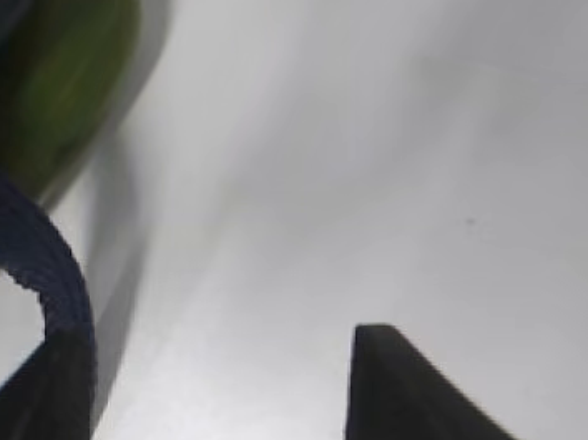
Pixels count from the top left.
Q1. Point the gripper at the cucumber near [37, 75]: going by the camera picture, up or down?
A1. up

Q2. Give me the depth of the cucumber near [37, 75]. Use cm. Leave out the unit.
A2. 16.4

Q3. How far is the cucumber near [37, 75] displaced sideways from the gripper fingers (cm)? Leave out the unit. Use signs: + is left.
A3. +3.5

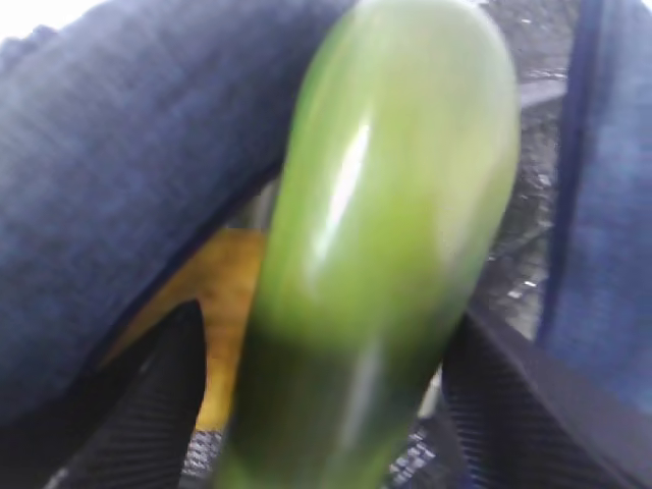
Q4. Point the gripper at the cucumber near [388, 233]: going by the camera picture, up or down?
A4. up

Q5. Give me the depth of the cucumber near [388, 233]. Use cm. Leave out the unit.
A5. 8.0

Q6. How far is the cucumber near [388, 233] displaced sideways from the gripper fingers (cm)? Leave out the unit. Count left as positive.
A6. -1.0

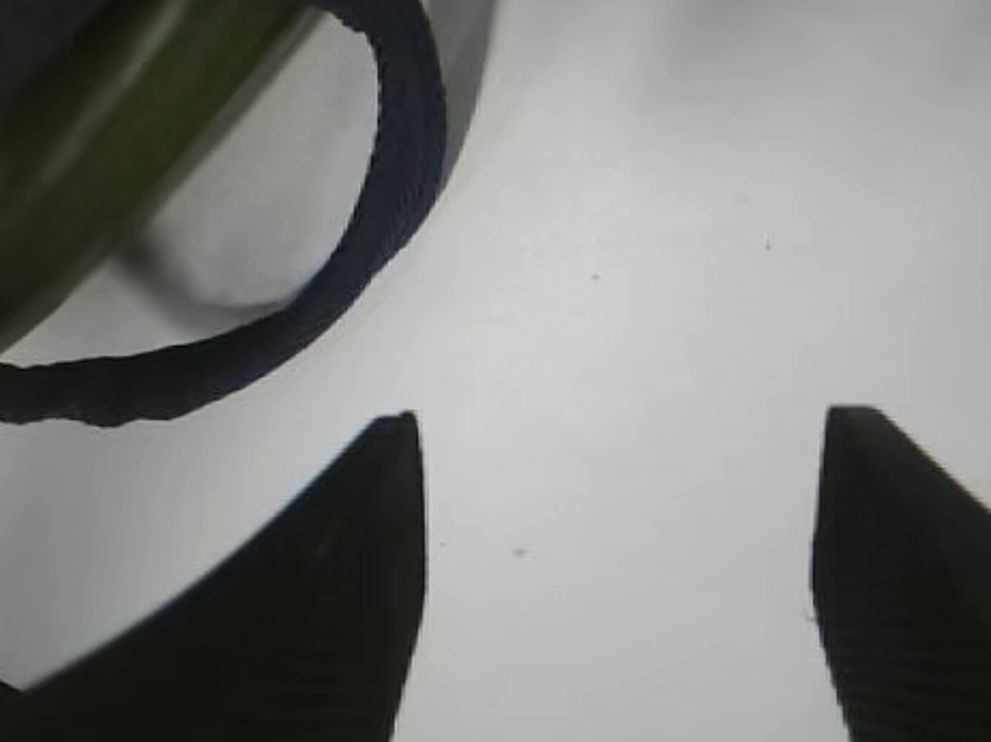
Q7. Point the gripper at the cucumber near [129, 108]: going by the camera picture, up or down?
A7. up

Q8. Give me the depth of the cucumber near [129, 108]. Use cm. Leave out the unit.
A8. 19.3

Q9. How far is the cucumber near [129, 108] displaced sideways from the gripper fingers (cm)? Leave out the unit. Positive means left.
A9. +8.7

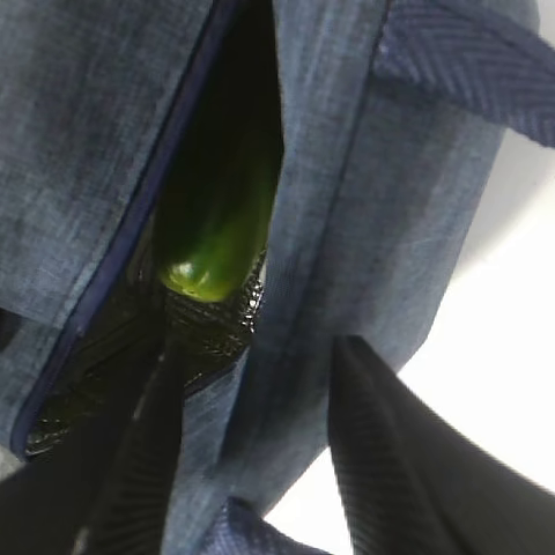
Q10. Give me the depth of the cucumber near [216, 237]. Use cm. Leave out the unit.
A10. 21.4

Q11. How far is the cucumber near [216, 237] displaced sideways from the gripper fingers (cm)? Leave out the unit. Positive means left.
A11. +1.2

